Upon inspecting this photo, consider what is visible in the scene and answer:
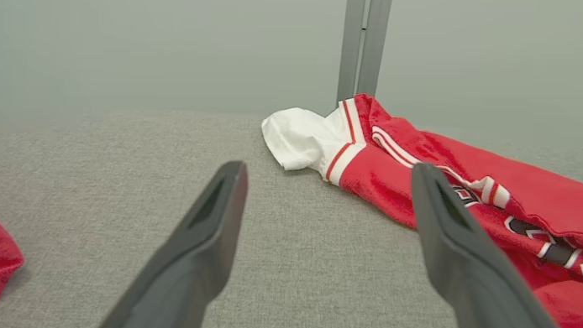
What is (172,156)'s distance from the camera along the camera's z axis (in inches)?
14.79

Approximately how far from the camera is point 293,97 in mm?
795

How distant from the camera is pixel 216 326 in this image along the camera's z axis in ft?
0.756

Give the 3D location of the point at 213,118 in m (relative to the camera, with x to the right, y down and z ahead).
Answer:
(-0.084, -0.050, 0.454)

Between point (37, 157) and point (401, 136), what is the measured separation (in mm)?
330

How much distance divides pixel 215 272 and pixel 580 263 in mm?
234

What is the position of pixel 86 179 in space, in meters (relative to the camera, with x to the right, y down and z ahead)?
(-0.164, 0.013, 0.341)

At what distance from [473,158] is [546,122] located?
614 mm

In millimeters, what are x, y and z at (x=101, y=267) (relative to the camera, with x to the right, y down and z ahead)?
(-117, 64, 263)

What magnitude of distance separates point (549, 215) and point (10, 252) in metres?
0.341

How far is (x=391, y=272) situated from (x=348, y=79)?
570 millimetres

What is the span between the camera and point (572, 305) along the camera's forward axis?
0.208 metres

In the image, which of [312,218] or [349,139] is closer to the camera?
[312,218]

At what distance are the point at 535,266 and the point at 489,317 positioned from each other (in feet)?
0.692

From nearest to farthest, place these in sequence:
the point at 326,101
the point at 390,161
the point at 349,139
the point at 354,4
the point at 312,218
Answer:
the point at 312,218 → the point at 390,161 → the point at 349,139 → the point at 354,4 → the point at 326,101

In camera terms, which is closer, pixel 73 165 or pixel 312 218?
pixel 312 218

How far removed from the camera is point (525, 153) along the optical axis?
0.421 m

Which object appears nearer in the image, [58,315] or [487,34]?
[58,315]

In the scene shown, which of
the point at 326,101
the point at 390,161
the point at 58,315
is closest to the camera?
the point at 58,315

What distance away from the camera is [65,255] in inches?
10.64

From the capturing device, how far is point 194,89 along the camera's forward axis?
2.577 feet

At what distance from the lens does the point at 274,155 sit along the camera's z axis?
0.361m

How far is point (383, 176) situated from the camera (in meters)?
0.319
